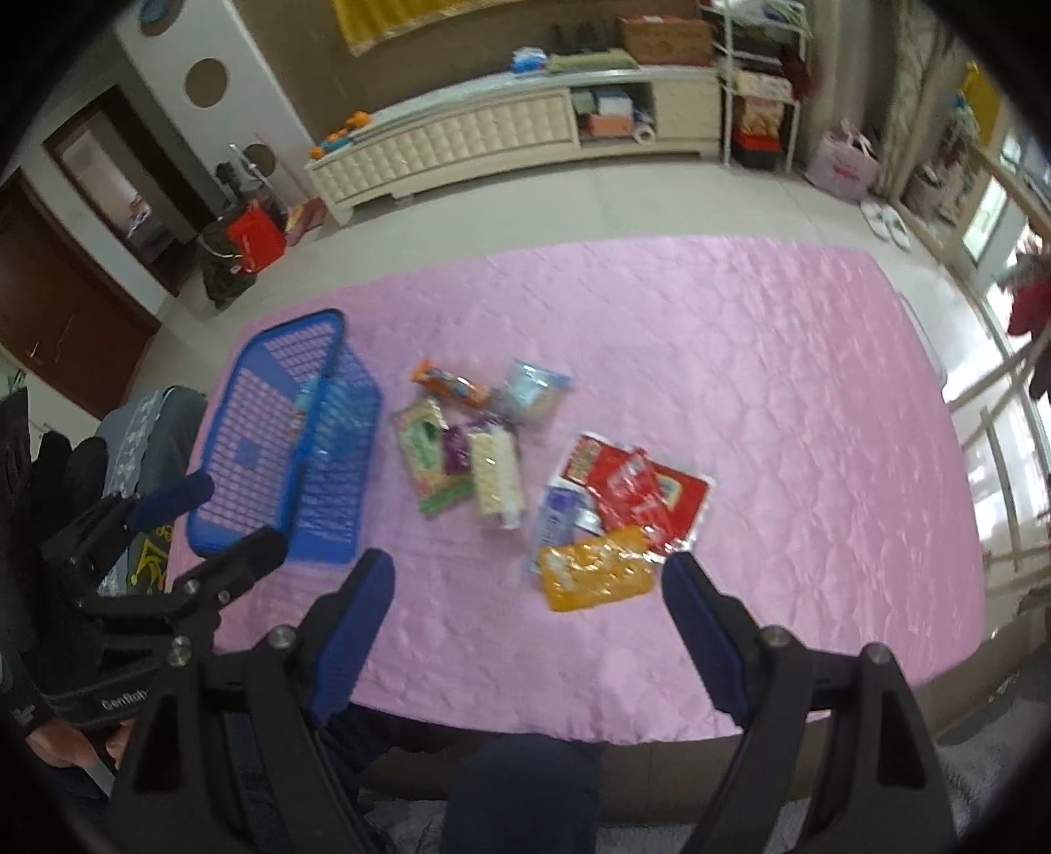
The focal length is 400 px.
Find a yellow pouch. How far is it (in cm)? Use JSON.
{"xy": [595, 568], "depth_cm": 31.5}
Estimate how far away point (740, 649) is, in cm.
6.8
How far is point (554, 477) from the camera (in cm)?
37.4
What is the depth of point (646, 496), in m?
0.328
